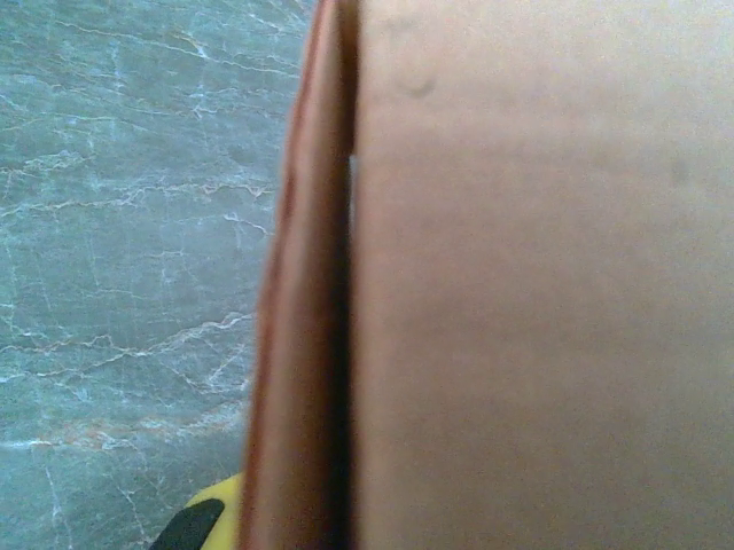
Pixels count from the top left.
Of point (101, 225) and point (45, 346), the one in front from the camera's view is point (45, 346).
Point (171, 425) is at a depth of 0.170 m.
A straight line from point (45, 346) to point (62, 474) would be 0.046 m long.
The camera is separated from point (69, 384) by 0.162 m.
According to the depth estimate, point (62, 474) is 0.151 m from the camera.
